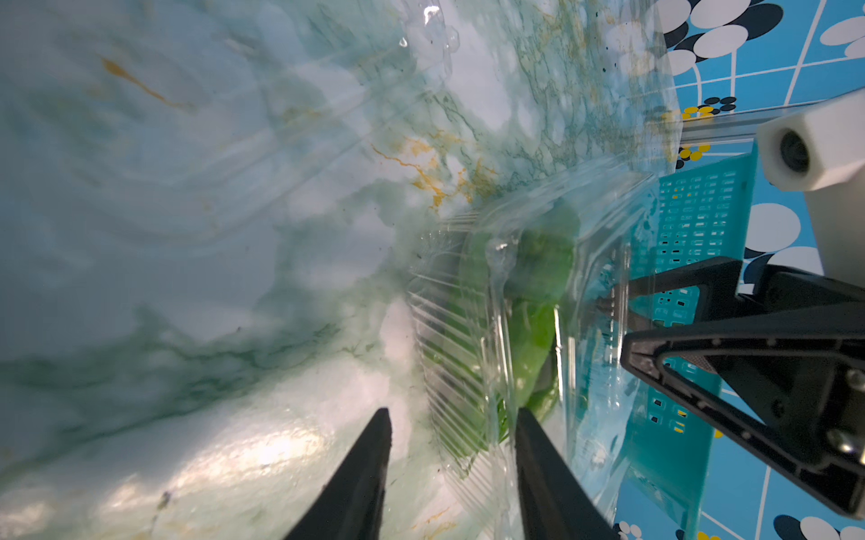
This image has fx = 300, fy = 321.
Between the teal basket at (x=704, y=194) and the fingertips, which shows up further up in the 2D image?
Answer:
The teal basket at (x=704, y=194) is further up in the 2D image.
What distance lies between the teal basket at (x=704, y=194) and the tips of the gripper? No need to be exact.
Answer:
35 cm from the fingertips.
